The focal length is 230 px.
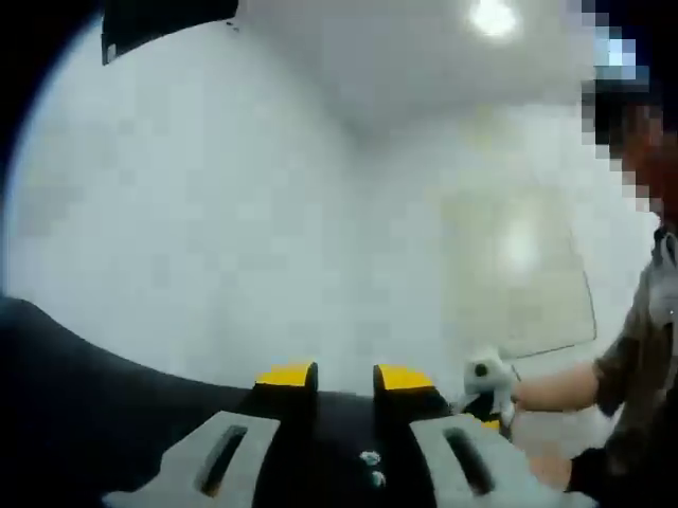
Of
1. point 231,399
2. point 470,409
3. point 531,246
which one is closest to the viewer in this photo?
point 470,409

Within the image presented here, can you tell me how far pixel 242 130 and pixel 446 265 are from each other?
984 mm

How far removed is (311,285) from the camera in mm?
878

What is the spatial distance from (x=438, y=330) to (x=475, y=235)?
1.387ft

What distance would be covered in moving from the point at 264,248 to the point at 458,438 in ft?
2.49

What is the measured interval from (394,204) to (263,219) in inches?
27.18

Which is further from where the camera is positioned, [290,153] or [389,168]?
[389,168]

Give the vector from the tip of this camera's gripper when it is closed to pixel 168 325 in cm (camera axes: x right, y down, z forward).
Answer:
(-45.0, 11.3, 30.0)

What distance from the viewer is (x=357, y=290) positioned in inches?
41.12

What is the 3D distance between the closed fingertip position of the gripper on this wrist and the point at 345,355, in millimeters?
887

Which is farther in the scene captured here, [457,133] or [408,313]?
[457,133]

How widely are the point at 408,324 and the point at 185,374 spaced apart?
795 mm

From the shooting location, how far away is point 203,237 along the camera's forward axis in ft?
1.82

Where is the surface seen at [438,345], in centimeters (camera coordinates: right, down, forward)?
(34.3, 31.2, 74.3)

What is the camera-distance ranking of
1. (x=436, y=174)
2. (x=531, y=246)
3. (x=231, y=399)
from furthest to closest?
(x=436, y=174)
(x=531, y=246)
(x=231, y=399)

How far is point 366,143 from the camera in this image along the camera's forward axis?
149.3 cm

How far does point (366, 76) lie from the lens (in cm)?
101.6

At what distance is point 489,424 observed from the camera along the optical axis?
0.18 m

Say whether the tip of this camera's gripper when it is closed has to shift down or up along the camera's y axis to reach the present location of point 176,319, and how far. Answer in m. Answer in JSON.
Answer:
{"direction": "down", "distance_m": 0.099}

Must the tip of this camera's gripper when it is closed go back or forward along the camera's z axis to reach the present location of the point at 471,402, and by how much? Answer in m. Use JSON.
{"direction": "forward", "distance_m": 0.128}

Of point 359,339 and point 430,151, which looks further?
point 430,151

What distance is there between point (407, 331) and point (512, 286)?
452 mm

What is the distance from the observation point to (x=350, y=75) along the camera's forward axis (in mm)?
1017

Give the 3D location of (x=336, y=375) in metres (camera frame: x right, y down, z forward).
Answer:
(-0.040, 0.488, 0.877)

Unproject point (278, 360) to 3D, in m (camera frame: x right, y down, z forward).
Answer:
(-0.228, 0.333, 0.680)

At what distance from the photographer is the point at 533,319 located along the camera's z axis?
0.56m

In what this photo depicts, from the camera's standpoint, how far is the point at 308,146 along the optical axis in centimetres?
100.5
